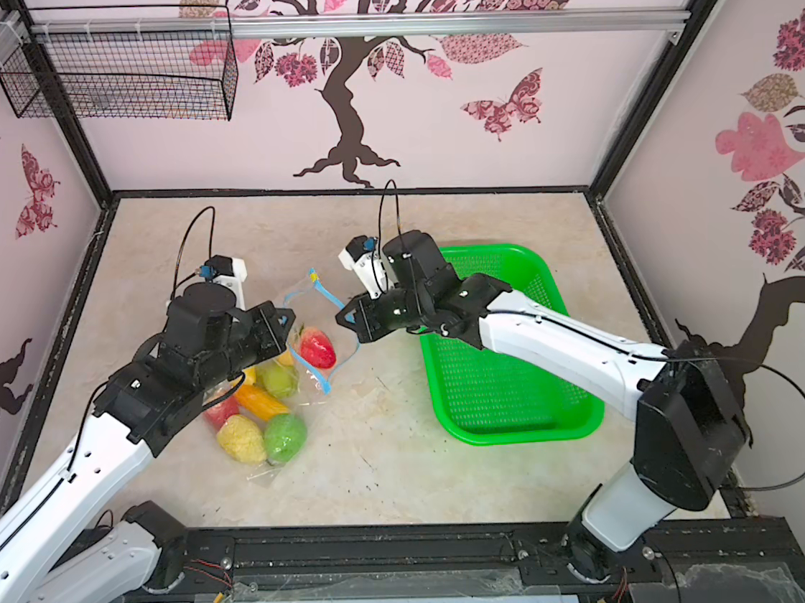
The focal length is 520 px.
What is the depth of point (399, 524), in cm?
79.7
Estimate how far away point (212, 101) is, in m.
0.859
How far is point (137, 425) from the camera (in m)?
0.492
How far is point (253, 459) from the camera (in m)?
0.826
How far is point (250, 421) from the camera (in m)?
0.859
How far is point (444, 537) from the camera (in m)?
0.790
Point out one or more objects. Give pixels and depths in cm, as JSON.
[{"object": "black base rail", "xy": [704, 582], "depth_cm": 74.1}]
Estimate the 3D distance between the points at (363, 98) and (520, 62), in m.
0.322
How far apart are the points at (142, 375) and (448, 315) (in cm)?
34.5
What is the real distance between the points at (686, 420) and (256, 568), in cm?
61.7
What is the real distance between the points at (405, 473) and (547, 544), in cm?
22.4
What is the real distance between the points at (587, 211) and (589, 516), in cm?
75.1
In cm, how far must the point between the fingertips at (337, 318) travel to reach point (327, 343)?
4.6
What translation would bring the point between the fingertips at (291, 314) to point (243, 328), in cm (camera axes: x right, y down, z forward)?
-5.0, 0.3, -10.5
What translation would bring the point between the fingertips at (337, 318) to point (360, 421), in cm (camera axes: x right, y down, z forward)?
4.1, 18.8, 7.2
